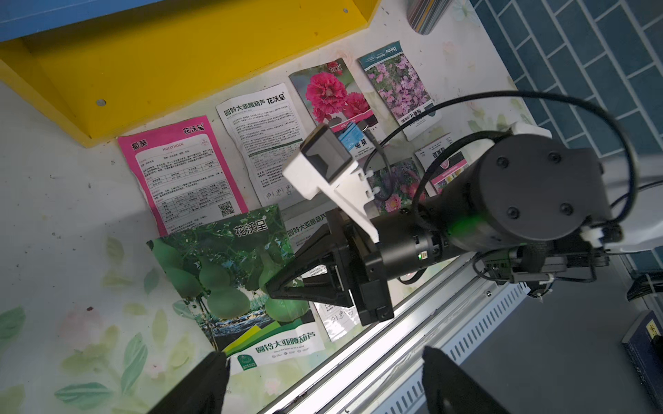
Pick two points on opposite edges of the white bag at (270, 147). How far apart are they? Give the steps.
Actual size ≈ 10.7 cm
Endpoints: (243, 160), (305, 132)
Size in the image = √((305 − 243)² + (160 − 132)²) = 68 px
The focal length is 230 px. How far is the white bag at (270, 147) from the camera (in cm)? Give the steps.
Distance from the camera = focal length × actual size ÷ size in the image = 230 × 10.7 ÷ 68 = 36.2 cm
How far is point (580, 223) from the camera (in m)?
0.126
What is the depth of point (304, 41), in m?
0.394
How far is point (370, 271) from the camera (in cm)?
17.4
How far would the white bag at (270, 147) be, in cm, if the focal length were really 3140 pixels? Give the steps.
Distance from the camera = focal length × actual size ÷ size in the image = 3140 × 10.7 ÷ 68 = 494.1 cm
